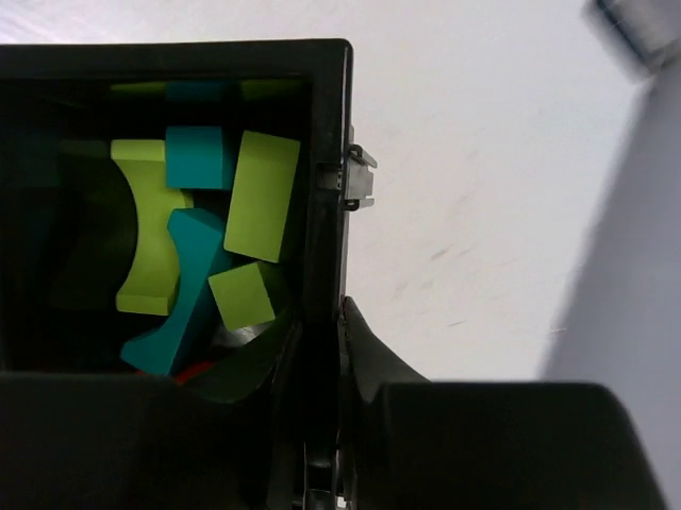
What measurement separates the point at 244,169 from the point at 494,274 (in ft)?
0.89

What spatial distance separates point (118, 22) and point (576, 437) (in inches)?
9.92

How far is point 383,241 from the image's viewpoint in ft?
0.97

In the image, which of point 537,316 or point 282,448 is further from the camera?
point 537,316

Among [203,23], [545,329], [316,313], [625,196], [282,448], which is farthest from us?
[625,196]

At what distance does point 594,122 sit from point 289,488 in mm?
447

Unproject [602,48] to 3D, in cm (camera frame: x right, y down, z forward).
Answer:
(25.3, -20.6, 39.8)

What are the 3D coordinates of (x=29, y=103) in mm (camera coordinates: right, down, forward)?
(-95, -48, 126)

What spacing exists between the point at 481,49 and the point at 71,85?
0.30 meters

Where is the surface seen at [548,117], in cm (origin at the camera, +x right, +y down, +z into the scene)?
(18.7, -13.0, 37.2)

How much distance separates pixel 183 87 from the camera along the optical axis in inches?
4.66

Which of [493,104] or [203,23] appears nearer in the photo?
[203,23]

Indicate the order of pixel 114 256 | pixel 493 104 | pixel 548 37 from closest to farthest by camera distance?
pixel 114 256 → pixel 493 104 → pixel 548 37

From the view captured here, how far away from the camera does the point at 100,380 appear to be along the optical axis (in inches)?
1.36

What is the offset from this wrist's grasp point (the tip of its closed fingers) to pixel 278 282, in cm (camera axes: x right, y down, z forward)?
(-1.9, -0.8, 1.7)

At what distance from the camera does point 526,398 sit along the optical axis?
34 millimetres

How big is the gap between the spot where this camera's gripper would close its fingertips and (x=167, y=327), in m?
0.06

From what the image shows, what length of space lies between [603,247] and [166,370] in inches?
17.97

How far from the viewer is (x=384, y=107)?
0.930ft

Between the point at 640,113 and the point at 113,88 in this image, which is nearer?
the point at 113,88

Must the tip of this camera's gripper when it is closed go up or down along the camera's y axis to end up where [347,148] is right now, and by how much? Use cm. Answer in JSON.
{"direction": "up", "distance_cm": 4.7}

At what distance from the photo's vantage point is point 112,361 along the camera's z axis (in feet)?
0.56

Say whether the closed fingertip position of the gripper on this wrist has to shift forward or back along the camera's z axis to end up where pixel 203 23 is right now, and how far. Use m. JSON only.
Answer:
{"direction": "forward", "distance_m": 0.073}

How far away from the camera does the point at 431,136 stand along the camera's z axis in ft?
1.00

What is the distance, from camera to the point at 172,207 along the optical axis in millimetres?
162

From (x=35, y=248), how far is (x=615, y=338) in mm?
463

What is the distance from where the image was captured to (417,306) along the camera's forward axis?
1.050ft
